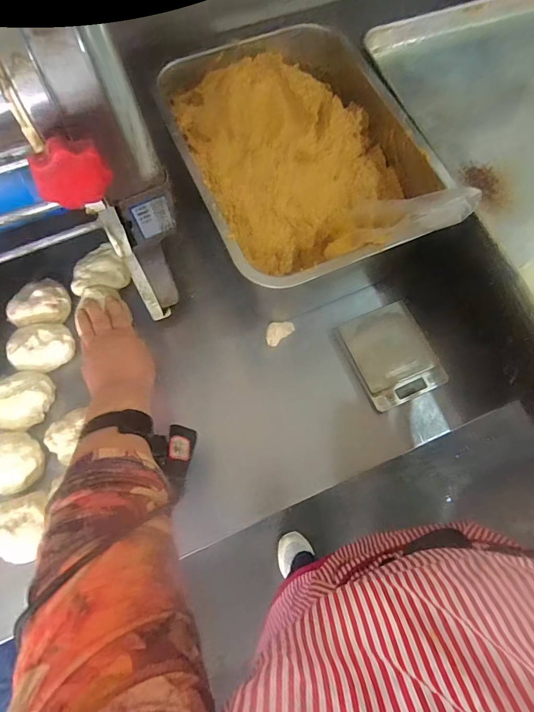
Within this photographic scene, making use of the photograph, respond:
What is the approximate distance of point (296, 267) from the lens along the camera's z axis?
0.511 meters

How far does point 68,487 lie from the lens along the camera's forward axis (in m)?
0.318

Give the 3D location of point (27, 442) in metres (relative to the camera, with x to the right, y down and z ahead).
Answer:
(-0.273, 0.098, 0.470)

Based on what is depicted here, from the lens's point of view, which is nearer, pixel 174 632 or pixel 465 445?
pixel 174 632

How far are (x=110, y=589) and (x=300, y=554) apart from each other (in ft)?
3.324

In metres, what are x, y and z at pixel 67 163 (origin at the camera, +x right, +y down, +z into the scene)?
(-0.117, -0.112, 0.241)

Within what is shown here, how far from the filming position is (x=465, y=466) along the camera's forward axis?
1221 millimetres

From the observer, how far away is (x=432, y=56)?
609mm

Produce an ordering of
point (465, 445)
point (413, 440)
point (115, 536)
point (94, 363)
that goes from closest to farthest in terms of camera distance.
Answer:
1. point (115, 536)
2. point (94, 363)
3. point (413, 440)
4. point (465, 445)

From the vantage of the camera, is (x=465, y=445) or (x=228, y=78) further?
(x=465, y=445)

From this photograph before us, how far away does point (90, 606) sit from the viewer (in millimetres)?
241

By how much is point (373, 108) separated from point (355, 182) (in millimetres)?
96

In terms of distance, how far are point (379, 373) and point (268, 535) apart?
0.904 metres

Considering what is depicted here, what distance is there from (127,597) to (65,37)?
325 millimetres

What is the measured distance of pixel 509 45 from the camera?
57.6 cm

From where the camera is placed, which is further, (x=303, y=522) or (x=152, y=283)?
(x=303, y=522)

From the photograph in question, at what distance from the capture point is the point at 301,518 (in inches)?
49.67

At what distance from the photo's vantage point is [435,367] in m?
0.530

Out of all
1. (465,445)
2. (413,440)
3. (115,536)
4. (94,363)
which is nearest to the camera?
(115,536)

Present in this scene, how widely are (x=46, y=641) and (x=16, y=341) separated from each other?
1.220 ft

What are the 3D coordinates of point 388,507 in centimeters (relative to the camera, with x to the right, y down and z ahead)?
(38.4, 48.0, 130.9)

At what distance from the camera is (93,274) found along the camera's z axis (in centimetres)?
54.4

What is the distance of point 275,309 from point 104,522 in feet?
1.096
